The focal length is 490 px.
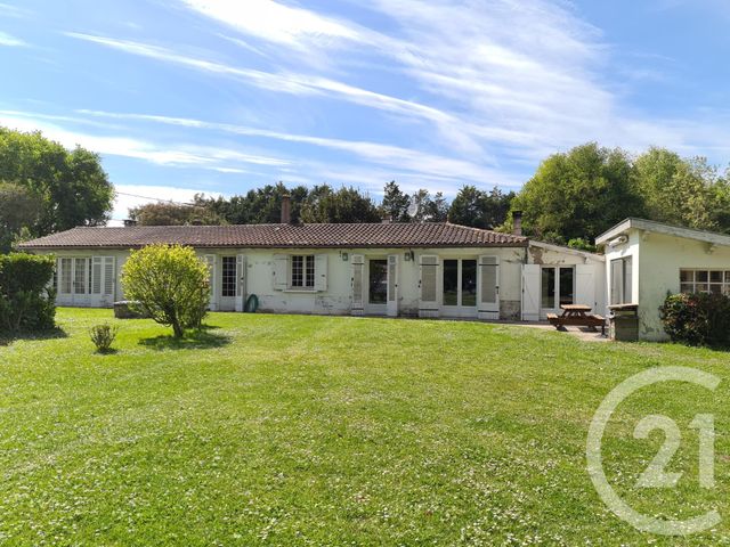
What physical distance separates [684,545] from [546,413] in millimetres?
2713

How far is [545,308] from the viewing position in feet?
58.4

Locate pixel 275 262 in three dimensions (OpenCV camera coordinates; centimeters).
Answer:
(-358, -43, 1975)

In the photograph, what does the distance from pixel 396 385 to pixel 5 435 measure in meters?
4.58

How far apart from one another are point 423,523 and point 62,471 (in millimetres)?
2952

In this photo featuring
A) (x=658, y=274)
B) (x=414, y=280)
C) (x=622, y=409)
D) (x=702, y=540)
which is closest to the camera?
(x=702, y=540)

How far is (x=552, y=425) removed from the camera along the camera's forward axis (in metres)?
5.36

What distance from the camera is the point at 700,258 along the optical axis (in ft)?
39.9

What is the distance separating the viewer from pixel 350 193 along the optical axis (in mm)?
37469

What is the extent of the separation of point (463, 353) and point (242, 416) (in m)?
5.48

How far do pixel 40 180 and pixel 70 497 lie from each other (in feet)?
137

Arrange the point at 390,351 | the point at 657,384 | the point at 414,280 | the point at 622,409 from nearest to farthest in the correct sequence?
the point at 622,409
the point at 657,384
the point at 390,351
the point at 414,280

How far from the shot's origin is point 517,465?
428 cm

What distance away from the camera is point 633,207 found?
121 ft

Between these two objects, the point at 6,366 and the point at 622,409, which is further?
the point at 6,366

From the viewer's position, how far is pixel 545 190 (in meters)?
40.0

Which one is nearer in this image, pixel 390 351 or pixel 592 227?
pixel 390 351

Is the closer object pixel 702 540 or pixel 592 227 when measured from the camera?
pixel 702 540

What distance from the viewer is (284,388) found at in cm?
687

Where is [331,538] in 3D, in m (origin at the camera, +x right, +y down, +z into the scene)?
(-0.22, 1.71, 3.18)

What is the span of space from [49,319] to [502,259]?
14.2 m

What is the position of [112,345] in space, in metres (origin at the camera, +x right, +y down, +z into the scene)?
(-5.26, 1.51, 10.28)

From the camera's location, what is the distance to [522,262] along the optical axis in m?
17.6
